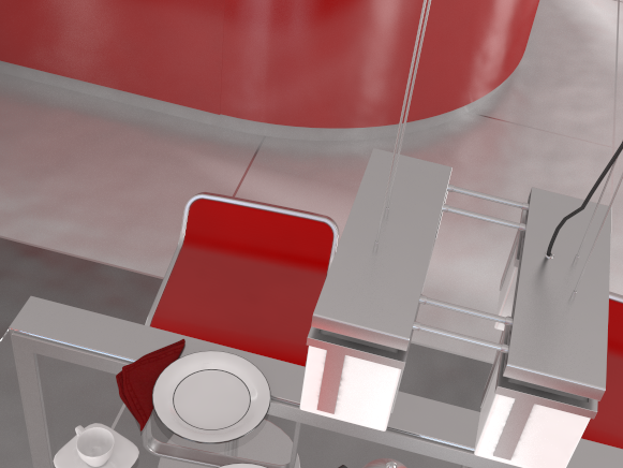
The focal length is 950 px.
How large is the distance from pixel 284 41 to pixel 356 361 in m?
2.89

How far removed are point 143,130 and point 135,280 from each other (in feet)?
2.89

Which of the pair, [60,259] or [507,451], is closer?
[507,451]

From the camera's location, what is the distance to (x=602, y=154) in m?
4.26

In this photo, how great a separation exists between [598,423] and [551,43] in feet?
10.6

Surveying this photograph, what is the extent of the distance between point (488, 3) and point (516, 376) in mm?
3211

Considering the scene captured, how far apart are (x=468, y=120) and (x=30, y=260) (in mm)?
2035

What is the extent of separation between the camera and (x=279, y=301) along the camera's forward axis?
234cm

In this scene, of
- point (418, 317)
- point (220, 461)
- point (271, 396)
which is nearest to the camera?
point (220, 461)

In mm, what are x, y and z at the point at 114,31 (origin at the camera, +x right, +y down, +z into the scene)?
(-781, -802, 3885)

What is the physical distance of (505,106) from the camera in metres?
4.46

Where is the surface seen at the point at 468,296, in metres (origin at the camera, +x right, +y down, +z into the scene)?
(0.58, 0.23, 3.48)

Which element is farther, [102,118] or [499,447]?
[102,118]

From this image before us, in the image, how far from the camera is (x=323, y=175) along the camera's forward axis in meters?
3.93

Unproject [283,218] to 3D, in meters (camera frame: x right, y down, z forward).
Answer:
(-0.07, -0.04, 2.42)

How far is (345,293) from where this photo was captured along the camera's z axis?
3.22 ft

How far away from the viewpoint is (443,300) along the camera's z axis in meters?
3.45

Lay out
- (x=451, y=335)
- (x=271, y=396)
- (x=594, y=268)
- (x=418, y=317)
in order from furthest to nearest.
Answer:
(x=418, y=317), (x=271, y=396), (x=594, y=268), (x=451, y=335)

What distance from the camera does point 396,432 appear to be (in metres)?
1.76

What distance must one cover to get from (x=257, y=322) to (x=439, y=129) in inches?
87.1

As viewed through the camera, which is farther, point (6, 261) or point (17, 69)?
point (17, 69)

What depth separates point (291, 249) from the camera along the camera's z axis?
2437 millimetres

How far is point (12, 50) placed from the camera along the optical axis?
4078 mm
